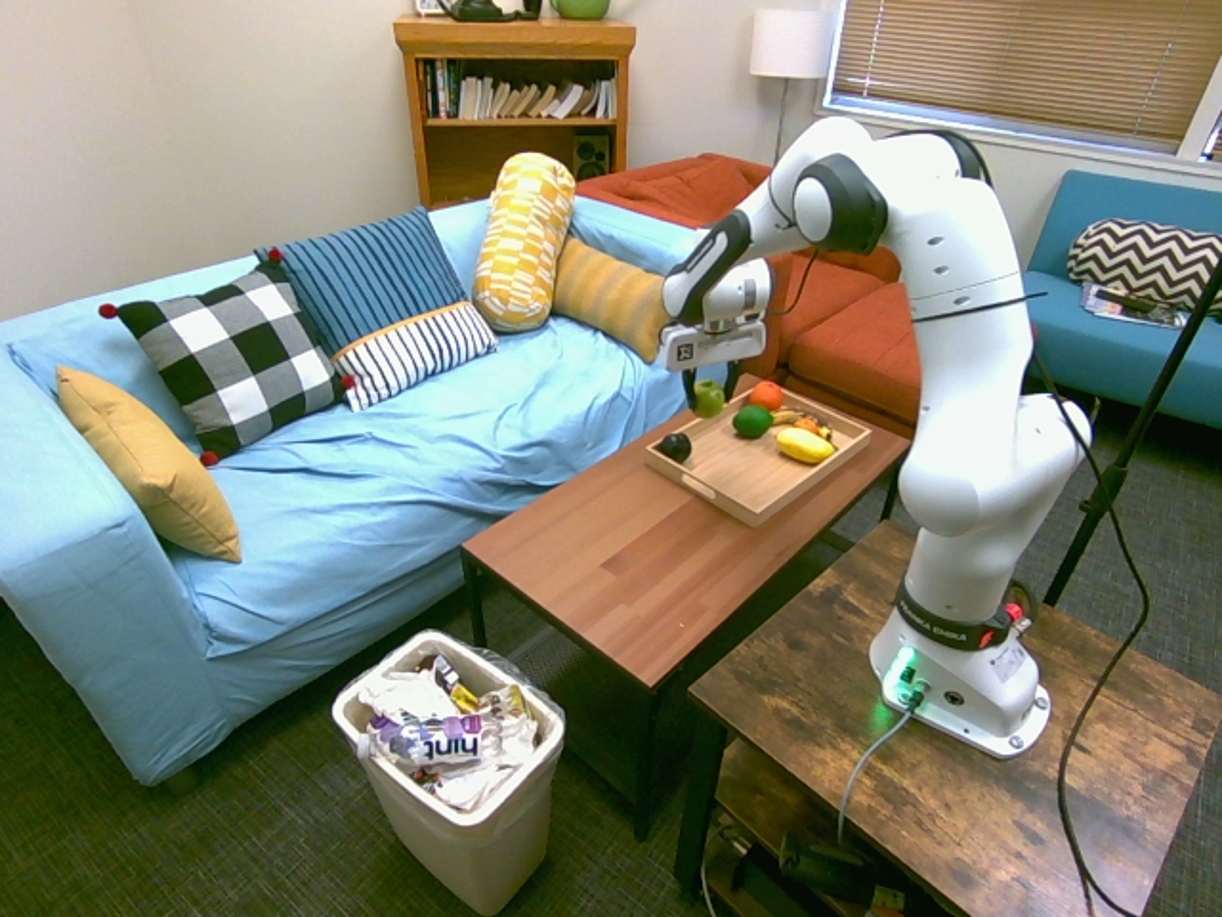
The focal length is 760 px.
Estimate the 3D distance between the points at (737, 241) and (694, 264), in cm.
10.5
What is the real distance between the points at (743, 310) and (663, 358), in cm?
19.1
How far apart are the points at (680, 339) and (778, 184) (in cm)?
40.7
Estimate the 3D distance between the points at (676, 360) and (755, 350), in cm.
15.7
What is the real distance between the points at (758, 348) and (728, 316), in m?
0.21
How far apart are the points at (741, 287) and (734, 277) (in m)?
0.02
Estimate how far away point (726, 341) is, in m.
1.37
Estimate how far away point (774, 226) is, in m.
1.00
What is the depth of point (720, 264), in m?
1.07
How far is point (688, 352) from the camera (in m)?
1.35
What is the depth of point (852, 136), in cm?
88.2
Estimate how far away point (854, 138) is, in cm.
88.2
